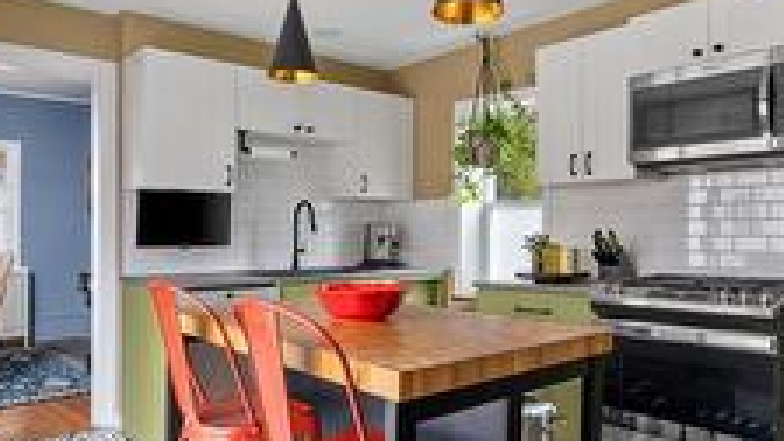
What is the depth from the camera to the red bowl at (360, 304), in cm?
216.4
